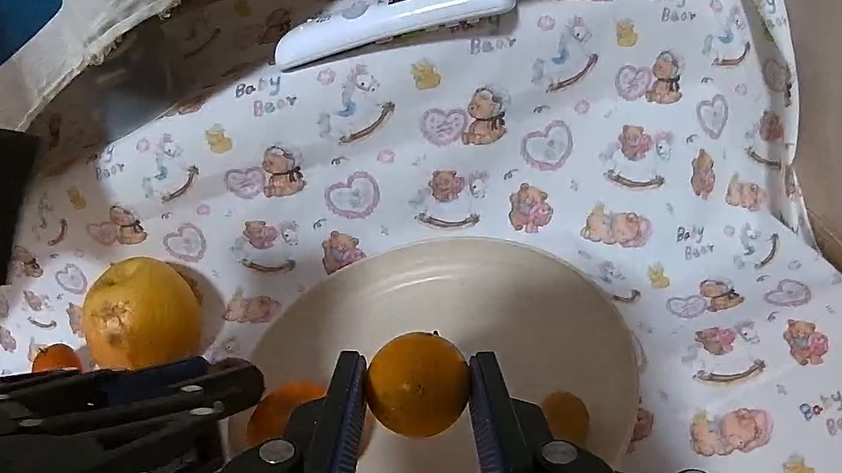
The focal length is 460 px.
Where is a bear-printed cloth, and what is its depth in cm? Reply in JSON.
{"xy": [753, 206], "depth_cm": 29.2}
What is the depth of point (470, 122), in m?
0.273
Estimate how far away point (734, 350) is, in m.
0.199
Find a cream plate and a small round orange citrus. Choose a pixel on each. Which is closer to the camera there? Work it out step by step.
Cream plate: at (440, 266), depth ≈ 27.3 cm
Small round orange citrus: at (418, 385), depth ≈ 11.0 cm
Compare the depths: 11.0 < 27.3
Answer: small round orange citrus
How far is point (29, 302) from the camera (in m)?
0.322
